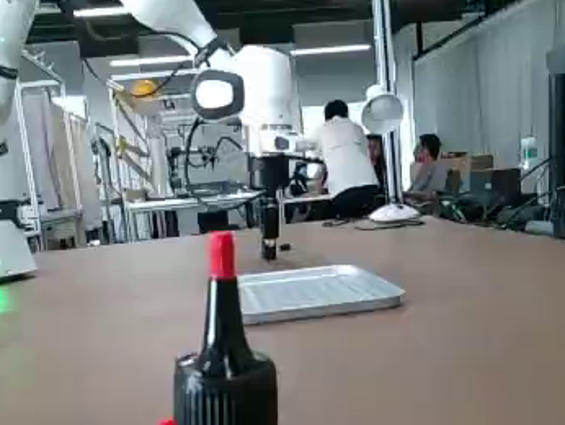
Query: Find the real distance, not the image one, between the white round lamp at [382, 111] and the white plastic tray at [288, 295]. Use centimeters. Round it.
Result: About 102 centimeters, straight-line.
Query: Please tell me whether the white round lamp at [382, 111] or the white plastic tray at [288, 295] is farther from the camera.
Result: The white round lamp, it's more distant.
